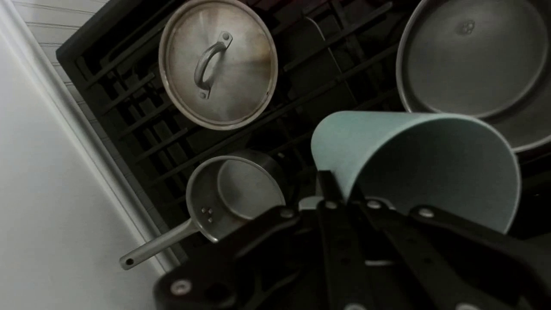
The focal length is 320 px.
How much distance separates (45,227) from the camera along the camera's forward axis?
0.513m

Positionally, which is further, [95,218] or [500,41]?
[95,218]

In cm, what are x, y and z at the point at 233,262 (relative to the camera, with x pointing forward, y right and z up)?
(9.4, -1.3, -3.2)

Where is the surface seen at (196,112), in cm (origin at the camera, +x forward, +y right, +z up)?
(51.4, -13.3, 7.2)

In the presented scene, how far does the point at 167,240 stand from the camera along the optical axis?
1.658 feet

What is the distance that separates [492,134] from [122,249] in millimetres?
650

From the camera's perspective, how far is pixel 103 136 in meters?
0.628

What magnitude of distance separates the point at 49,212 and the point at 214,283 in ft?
1.882

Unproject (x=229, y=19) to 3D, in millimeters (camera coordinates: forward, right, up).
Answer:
(450, -68, 196)

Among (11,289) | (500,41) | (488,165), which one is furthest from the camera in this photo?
(11,289)

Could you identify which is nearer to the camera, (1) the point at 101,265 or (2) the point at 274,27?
(2) the point at 274,27

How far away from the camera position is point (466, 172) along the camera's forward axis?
17.9 centimetres

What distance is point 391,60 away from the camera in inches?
16.83

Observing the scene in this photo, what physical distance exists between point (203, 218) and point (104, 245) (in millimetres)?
230

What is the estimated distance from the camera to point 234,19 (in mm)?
447

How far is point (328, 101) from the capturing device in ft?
1.576

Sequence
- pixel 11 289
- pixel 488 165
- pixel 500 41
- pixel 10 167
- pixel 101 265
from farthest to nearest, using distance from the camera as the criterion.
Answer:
pixel 101 265
pixel 10 167
pixel 11 289
pixel 500 41
pixel 488 165

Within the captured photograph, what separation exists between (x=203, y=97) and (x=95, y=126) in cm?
28.1

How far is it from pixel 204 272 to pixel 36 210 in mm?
561

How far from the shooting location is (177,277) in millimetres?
88

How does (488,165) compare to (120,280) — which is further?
(120,280)

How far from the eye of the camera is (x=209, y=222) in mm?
518

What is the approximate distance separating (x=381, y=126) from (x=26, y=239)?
0.562 meters
